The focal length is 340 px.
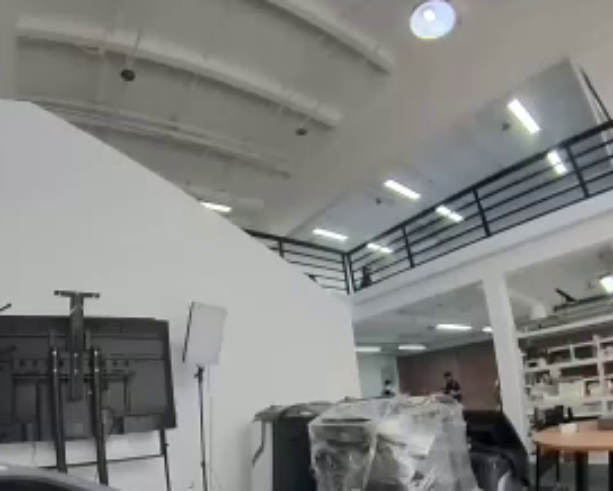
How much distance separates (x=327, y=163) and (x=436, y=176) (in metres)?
1.85

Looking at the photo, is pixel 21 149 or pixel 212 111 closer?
pixel 21 149

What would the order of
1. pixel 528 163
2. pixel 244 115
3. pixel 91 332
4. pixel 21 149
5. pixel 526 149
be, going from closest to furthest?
pixel 91 332 → pixel 21 149 → pixel 528 163 → pixel 526 149 → pixel 244 115

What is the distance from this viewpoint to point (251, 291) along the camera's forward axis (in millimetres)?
2678

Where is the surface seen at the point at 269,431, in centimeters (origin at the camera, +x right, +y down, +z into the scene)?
(-21.2, 113.1, 186.4)

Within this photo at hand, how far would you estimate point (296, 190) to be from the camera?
6.80m

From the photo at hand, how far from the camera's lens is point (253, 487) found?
185.6 centimetres

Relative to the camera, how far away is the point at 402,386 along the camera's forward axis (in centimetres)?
625.8

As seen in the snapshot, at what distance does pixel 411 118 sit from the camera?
527.4cm

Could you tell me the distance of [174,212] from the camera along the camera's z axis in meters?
2.51

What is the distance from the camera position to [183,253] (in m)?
2.39

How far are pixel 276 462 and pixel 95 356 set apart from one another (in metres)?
1.22

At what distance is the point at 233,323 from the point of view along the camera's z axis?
2412 millimetres

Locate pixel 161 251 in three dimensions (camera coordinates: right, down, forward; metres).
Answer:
(-0.996, 0.004, 2.263)

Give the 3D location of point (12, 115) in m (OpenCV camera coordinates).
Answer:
(-2.021, -1.091, 1.996)

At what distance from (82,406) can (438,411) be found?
67.13 inches

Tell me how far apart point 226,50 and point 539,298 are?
5402 millimetres

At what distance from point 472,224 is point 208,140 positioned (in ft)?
13.94

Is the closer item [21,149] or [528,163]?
[21,149]

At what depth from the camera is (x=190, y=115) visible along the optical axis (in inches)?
214.78

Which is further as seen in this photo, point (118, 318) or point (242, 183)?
point (242, 183)

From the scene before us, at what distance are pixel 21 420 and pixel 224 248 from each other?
6.106 ft

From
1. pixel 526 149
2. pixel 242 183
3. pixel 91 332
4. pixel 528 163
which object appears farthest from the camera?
pixel 242 183
